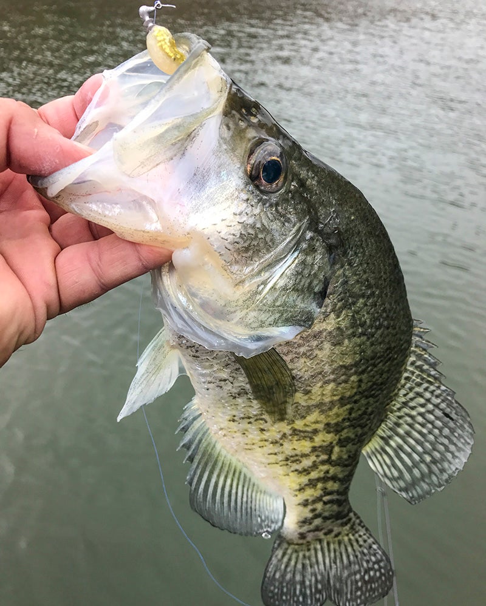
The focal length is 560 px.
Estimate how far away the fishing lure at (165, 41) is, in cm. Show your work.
Edge pixels: (155, 1), (172, 74)
True span ≈ 2.4 cm
Span in pixels = √((172 − 155)² + (74 − 1)²) = 75 px
Depth = focal length × true span / span in pixels = 560 × 2.4 / 75 = 17.9 cm
